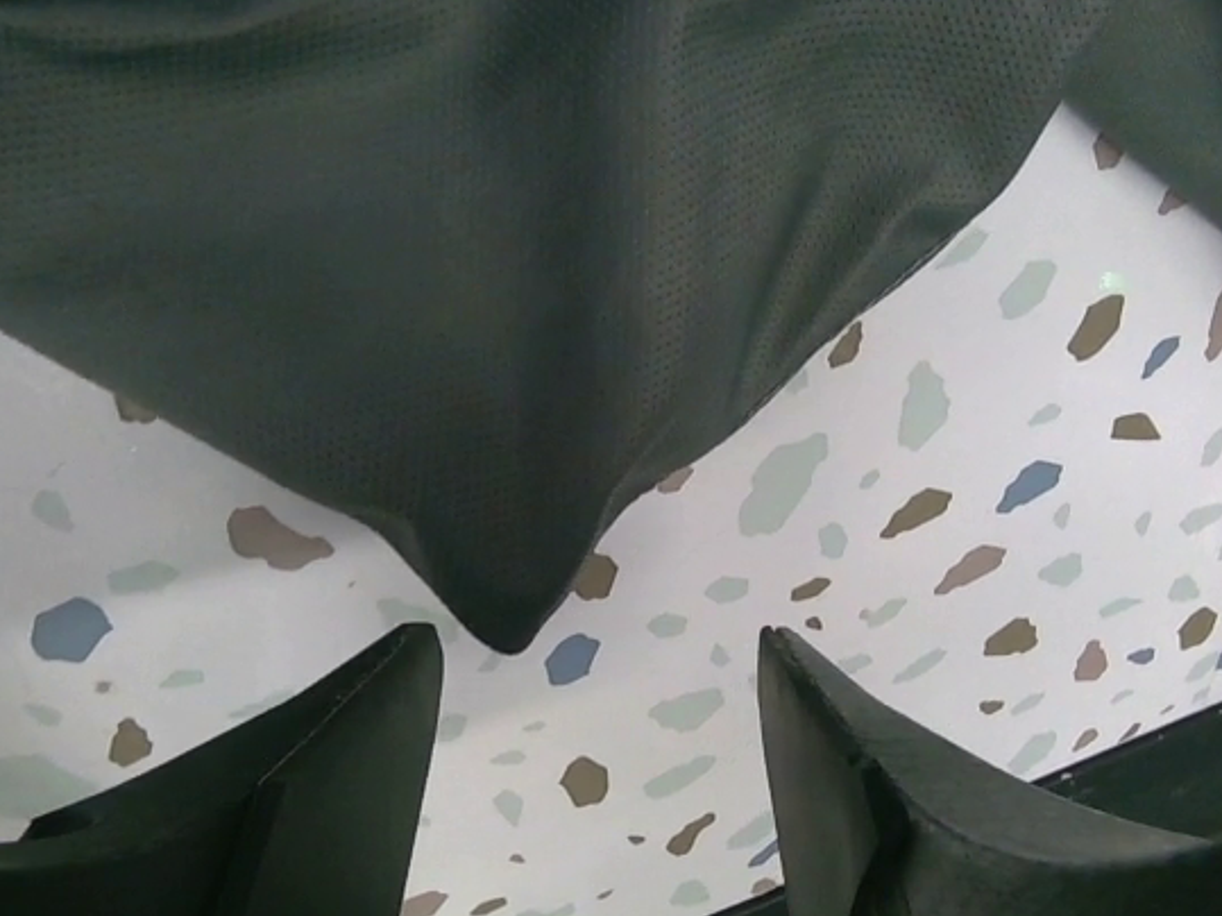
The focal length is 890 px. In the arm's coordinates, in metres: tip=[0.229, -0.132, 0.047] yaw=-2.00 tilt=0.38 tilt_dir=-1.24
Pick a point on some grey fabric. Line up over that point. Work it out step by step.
Grey fabric: pixel (461, 232)
Where the gripper would land: (549, 512)
Gap right in the picture ≈ -0.014 m
Gap up in the picture ≈ 0.062 m
Picture right, in the arm's axes = (cos(yaw), sin(yaw)) = (cos(-2.00), sin(-2.00)) = (-0.416, -0.909)
Picture up, in the arm's axes = (-sin(yaw), cos(yaw)) = (0.909, -0.416)
Move = gap right × picture right + gap up × picture up = -0.014 × (-0.416, -0.909) + 0.062 × (0.909, -0.416) = (0.062, -0.013) m
Goal = tip + move = (0.229, -0.132) + (0.062, -0.013) = (0.291, -0.145) m
Distance to move = √(0.062² + (-0.013)²) = 0.063 m
Already lined up (within 0.02 m)? 0.063 ≥ 0.02, so no
